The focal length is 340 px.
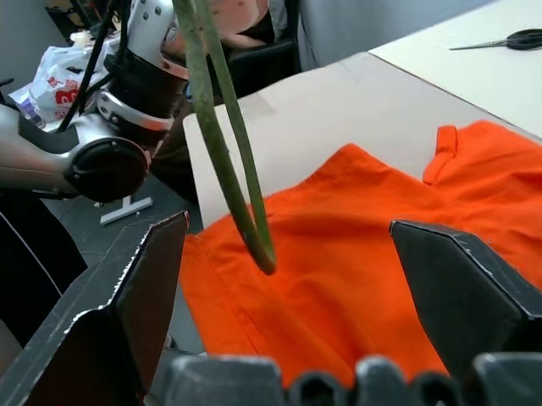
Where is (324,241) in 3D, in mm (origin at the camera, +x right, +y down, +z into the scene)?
(55, 39, 327)

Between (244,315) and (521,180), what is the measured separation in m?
0.269

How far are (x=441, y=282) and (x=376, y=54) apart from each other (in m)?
0.659

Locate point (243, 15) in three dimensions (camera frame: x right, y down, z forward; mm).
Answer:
(-19, -147, 265)

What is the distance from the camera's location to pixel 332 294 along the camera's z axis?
27.3 cm

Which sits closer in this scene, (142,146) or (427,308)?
(427,308)

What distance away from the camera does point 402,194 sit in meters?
0.335

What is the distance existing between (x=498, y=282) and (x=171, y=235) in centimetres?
7.3

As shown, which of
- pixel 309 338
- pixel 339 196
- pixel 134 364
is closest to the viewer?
pixel 134 364

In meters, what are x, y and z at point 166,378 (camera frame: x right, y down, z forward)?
(-0.014, 0.024, 0.046)

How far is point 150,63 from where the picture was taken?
0.267 metres

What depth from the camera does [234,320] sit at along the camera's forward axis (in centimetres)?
27.5

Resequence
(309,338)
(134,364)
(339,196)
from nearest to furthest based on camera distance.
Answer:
1. (134,364)
2. (309,338)
3. (339,196)

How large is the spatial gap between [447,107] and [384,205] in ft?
0.715

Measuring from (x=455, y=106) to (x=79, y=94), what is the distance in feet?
1.462

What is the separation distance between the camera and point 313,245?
326mm

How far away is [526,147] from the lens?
0.317 metres

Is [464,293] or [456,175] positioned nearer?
[464,293]

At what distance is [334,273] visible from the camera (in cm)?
29.3

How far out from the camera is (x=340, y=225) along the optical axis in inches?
13.03

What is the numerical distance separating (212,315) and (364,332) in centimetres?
12.1

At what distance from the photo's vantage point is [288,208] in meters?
0.370

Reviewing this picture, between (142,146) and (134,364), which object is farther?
(142,146)
